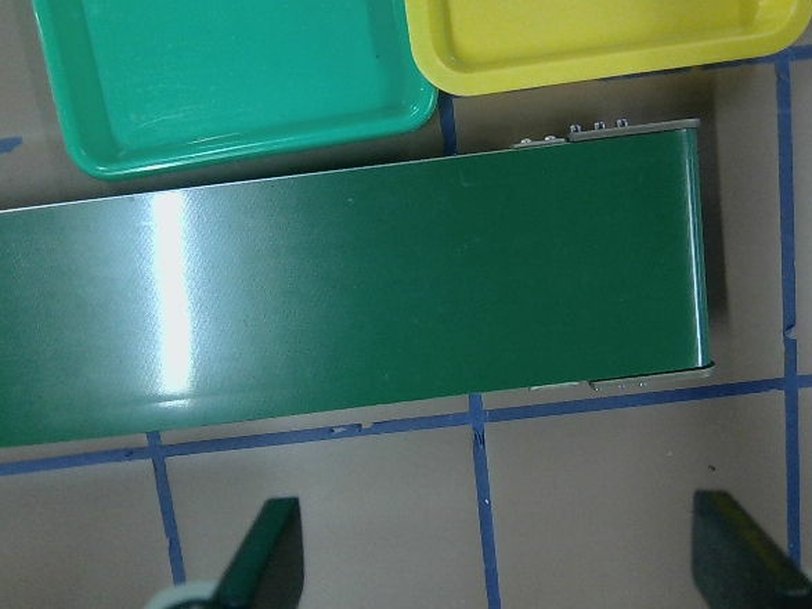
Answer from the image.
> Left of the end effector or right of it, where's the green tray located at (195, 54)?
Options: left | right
left
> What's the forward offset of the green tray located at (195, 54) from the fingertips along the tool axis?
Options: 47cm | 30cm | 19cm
30cm
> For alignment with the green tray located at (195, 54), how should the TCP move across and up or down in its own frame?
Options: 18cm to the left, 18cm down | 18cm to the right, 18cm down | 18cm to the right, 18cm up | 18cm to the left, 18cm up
18cm to the left, 18cm up
